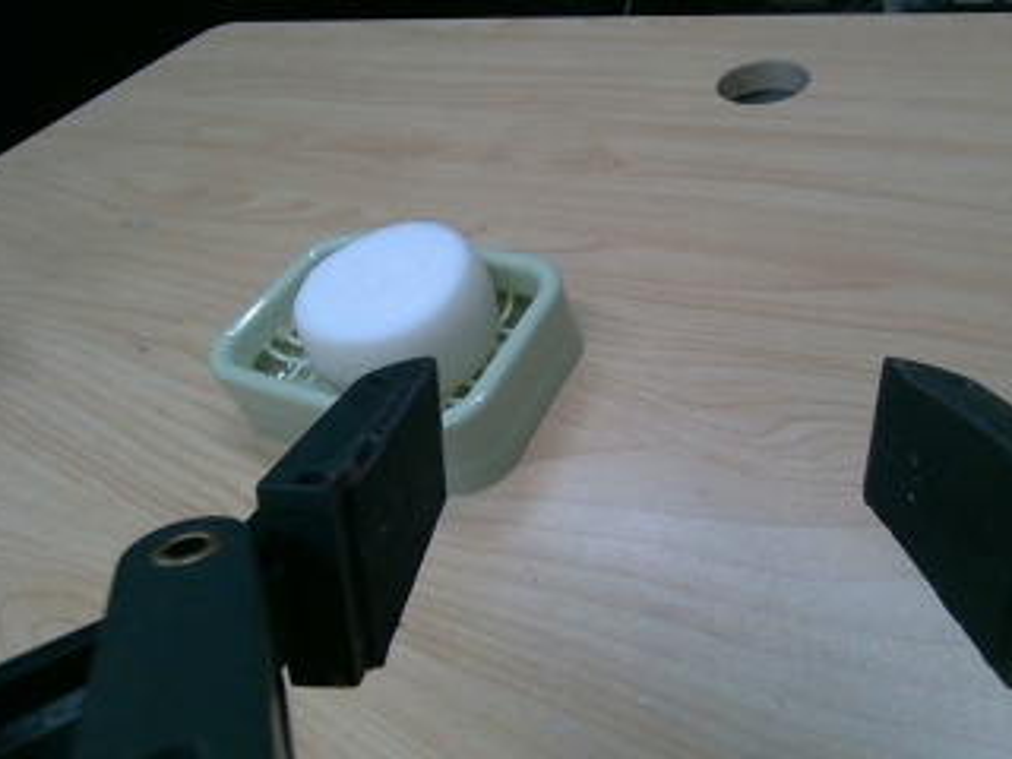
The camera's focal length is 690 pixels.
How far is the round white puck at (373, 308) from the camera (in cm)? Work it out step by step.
Real span: about 6.5 cm
Edges: (295, 308), (494, 308)
Apparent span = 494 - 295 = 199 px
Distance from the camera = focal length * real span / apparent span = 690 * 6.5 / 199 = 22.5 cm
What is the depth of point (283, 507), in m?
0.067
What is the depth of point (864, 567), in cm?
18.8
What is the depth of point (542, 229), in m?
0.322
